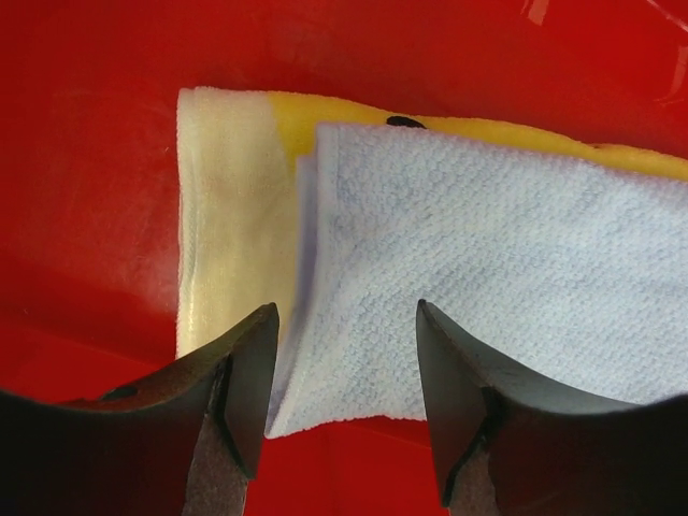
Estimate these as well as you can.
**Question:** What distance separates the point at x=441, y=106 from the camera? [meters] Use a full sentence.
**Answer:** Looking through the camera, the point at x=441, y=106 is about 0.192 meters away.

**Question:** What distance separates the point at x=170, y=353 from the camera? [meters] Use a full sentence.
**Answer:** Looking through the camera, the point at x=170, y=353 is about 0.204 meters away.

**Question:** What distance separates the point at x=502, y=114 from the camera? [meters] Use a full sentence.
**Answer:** Looking through the camera, the point at x=502, y=114 is about 0.197 meters away.

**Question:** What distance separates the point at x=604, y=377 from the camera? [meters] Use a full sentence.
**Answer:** Looking through the camera, the point at x=604, y=377 is about 0.198 meters away.

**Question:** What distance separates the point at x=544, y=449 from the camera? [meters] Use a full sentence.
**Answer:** Looking through the camera, the point at x=544, y=449 is about 0.053 meters away.

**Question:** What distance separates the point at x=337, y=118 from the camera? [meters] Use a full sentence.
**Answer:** Looking through the camera, the point at x=337, y=118 is about 0.160 meters away.

